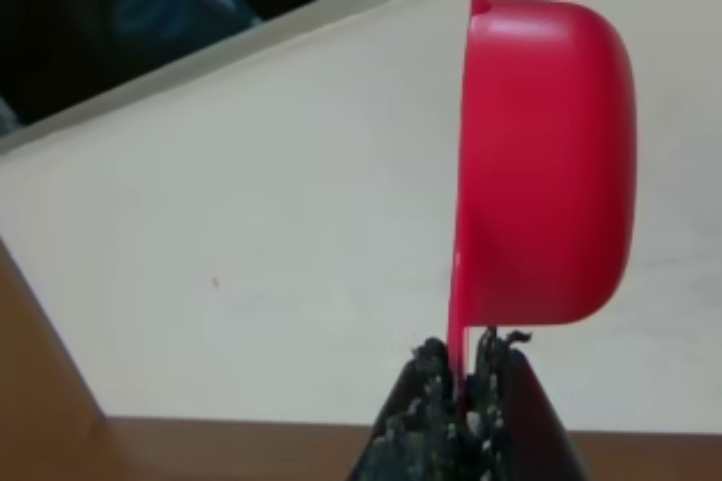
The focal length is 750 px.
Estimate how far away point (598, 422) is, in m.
0.575
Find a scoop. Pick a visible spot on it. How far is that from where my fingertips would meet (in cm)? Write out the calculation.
Where the fingertips would meet: pixel (448, 426), depth ~ 9.5 cm
Scoop: pixel (546, 148), depth ~ 9.5 cm
Ahead = object depth - fingertip depth = 9.5 - 9.5 = 0.0 cm
Right of the fingertips ~ 1.2 cm
Down from the fingertips ~ -3.5 cm
Distance = sqrt(ahead**2 + right**2 + down**2) = sqrt(0.0**2 + 1.2**2 + (-3.5)**2) = 3.7 cm
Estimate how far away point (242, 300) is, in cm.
73.4
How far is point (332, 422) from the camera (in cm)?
74.2
